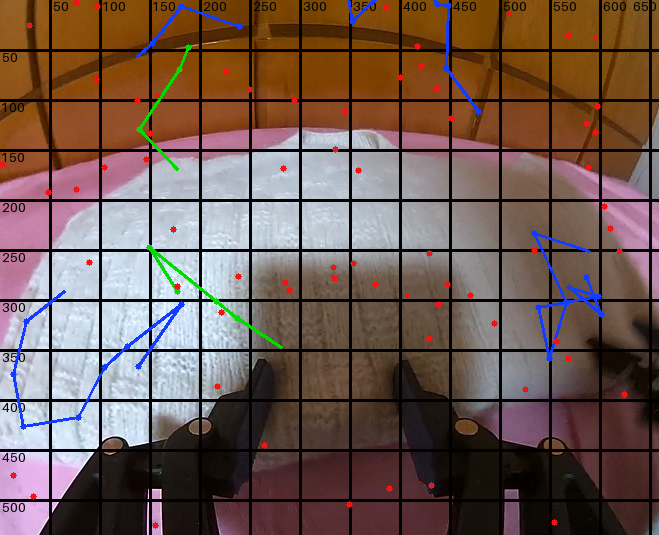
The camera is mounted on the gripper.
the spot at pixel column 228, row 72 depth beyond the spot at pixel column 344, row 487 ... 10 inches.
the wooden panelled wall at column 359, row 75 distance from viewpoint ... 16 inches.
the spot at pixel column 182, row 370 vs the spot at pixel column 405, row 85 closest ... The spot at pixel column 182, row 370.
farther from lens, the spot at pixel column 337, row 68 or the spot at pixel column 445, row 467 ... The spot at pixel column 337, row 68.
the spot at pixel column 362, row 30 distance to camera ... 14 inches.
